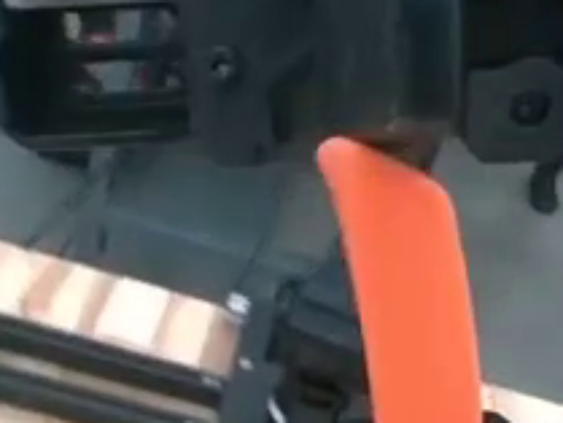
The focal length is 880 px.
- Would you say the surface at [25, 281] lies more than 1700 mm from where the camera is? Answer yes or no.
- No
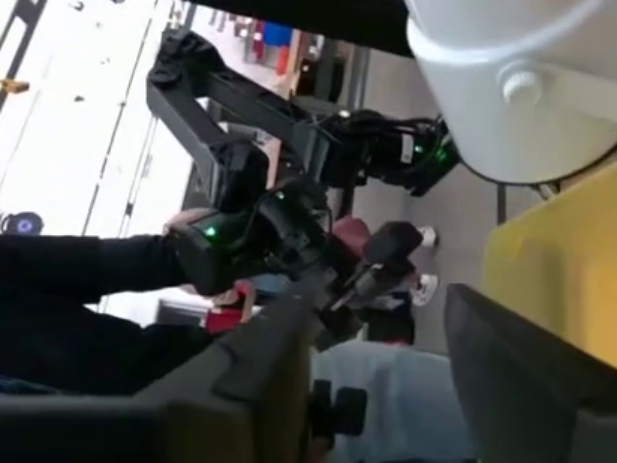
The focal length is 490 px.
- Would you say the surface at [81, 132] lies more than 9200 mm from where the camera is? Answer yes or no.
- No
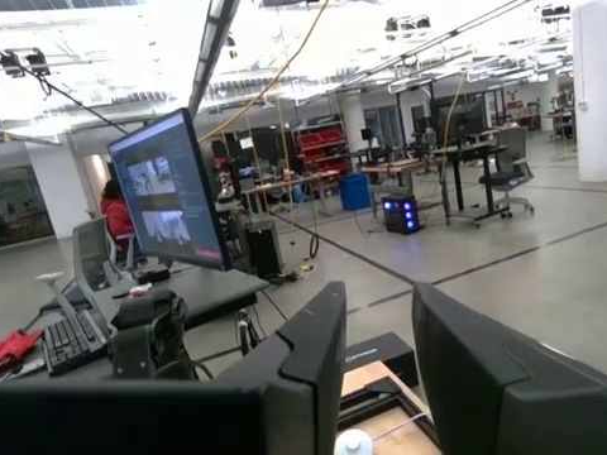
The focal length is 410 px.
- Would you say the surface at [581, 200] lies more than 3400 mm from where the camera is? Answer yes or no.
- Yes
